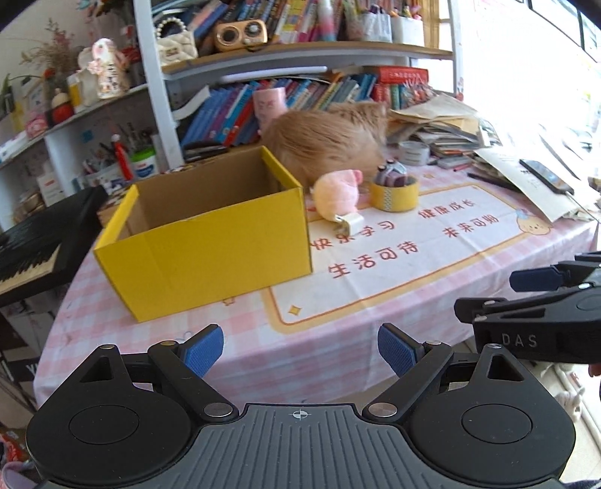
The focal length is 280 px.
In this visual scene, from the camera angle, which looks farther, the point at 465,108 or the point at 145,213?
the point at 465,108

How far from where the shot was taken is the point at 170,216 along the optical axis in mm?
448

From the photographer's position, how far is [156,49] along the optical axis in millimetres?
475

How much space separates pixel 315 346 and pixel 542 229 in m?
0.460

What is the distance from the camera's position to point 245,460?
44 millimetres

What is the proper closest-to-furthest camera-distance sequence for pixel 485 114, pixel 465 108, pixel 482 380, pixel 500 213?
pixel 482 380, pixel 500 213, pixel 465 108, pixel 485 114

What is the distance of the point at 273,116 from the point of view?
2.190 ft

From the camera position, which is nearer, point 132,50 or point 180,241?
point 180,241

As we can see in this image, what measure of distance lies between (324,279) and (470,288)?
0.625 feet

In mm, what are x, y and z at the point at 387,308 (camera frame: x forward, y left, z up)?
(293, -93, -54)

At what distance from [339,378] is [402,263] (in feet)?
0.553

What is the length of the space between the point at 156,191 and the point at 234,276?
237mm

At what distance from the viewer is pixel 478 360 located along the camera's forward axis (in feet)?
0.247

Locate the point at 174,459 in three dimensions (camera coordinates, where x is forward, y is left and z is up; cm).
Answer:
(4.1, 2.6, -4.0)

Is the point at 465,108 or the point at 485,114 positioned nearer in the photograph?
the point at 465,108

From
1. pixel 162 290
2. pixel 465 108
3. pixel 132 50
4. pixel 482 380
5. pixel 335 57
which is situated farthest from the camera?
pixel 335 57

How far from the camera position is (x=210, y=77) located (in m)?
0.754

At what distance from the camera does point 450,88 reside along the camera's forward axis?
29.73 inches

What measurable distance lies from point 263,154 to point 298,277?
0.703 ft

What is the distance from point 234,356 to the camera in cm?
26.5

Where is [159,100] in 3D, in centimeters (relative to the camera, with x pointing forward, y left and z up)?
(55.6, 35.9, 39.8)

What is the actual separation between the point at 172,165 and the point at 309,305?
589 mm

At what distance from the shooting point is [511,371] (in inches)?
2.64
